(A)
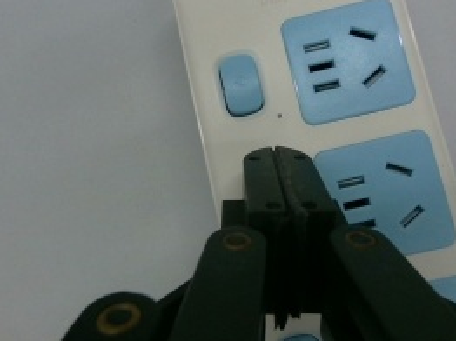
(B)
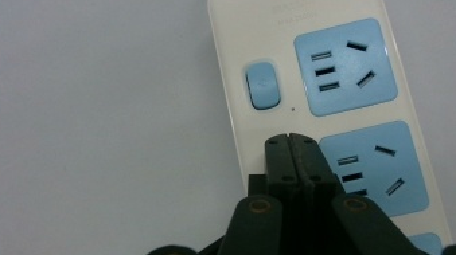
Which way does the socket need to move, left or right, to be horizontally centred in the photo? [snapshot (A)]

left

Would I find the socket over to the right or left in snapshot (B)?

right

